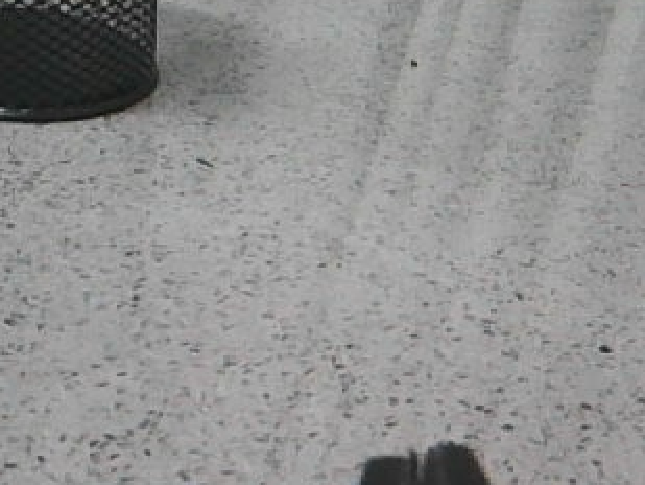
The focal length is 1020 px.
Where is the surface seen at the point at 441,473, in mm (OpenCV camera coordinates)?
(12, 24, 104)

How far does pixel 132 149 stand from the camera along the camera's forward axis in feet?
0.99

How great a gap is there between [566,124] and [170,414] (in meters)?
0.21

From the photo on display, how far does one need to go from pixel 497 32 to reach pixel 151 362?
0.871 feet

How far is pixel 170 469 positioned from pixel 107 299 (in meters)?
0.06

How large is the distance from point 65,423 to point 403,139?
165 millimetres

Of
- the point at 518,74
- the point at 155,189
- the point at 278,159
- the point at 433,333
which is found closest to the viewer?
the point at 433,333

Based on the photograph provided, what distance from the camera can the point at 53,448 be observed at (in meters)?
0.20

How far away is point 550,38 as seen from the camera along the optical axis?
439mm

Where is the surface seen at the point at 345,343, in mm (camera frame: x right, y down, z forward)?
(5, 23, 237)

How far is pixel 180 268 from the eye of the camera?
25.5cm

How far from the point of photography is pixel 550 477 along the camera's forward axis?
8.12 inches

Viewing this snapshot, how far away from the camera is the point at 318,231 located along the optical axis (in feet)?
0.91

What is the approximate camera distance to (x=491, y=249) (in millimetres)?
281

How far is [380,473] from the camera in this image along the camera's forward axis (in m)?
0.11

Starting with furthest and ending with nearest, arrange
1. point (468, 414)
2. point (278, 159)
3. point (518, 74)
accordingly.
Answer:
point (518, 74) → point (278, 159) → point (468, 414)

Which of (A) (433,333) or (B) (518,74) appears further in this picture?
(B) (518,74)

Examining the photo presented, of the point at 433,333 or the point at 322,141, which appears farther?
the point at 322,141

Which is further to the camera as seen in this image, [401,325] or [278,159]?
[278,159]

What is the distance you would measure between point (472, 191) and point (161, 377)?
0.13 meters

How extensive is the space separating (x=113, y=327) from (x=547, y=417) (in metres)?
0.10

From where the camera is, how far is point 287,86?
35.7 cm

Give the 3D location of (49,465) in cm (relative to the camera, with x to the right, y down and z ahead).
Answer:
(-5.0, 4.1, 19.5)
